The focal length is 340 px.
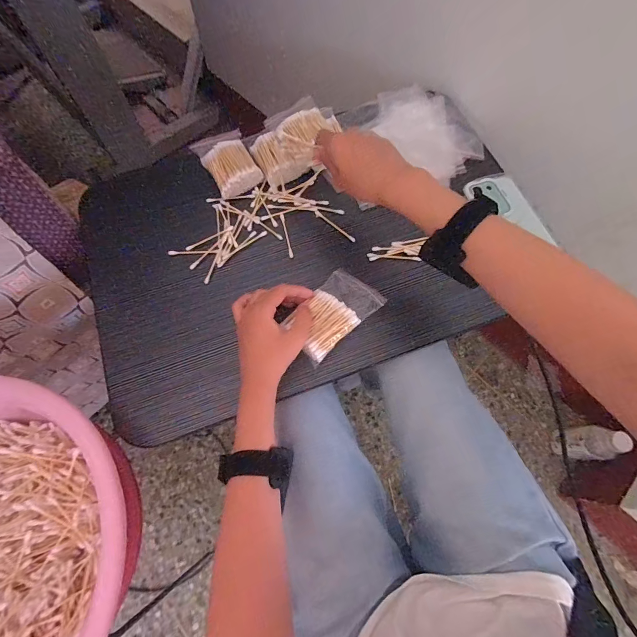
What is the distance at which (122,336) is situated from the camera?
422mm

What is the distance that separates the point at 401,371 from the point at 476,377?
56.3 centimetres

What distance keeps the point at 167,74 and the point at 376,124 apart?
3.662ft

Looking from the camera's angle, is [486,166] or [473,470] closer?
[473,470]

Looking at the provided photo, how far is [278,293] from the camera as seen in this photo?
37.7 cm

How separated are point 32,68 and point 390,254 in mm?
1352

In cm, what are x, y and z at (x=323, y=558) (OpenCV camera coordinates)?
(0.5, 26.1, 36.8)

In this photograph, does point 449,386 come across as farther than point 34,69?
No

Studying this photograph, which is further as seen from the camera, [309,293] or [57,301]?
[57,301]

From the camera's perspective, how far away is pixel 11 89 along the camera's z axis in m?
1.052

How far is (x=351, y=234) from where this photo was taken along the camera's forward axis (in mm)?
460

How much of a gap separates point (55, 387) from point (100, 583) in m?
0.486

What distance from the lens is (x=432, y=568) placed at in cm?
41.6

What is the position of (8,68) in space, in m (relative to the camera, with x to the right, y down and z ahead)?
(-0.950, -0.763, 1.046)

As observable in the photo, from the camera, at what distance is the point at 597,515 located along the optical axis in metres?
0.757

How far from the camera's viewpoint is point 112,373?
0.400m

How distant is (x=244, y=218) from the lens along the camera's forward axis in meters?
0.461

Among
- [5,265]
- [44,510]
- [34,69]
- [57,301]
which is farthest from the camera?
[34,69]

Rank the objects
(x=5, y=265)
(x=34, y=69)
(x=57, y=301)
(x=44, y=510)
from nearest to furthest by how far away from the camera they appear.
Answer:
(x=44, y=510) → (x=5, y=265) → (x=57, y=301) → (x=34, y=69)

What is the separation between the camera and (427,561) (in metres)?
0.422

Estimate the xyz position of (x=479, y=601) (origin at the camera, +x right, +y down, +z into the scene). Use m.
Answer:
(0.164, 0.289, 0.348)

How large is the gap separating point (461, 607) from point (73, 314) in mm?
619

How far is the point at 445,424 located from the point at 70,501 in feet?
1.368
